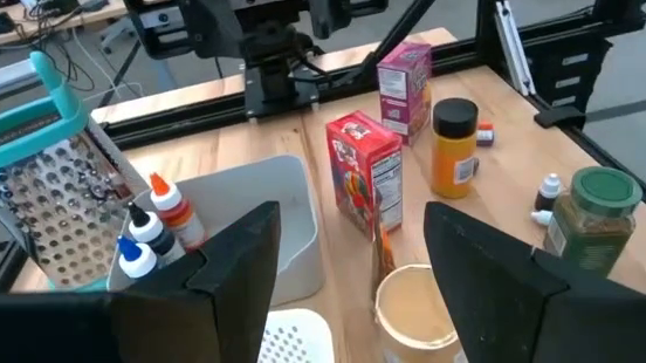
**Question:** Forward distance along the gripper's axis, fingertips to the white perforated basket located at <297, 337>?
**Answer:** 5.1 inches

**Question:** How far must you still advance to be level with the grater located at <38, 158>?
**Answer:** 9.1 inches

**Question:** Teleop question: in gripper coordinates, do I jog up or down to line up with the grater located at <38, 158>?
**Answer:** down

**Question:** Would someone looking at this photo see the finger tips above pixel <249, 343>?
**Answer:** yes

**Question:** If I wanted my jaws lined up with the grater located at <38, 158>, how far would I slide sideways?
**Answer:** 10.8 inches to the left

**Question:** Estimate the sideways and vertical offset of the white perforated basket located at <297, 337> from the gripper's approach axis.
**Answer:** 1.1 inches to the left; 7.0 inches down

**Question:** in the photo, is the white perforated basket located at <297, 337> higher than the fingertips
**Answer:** no

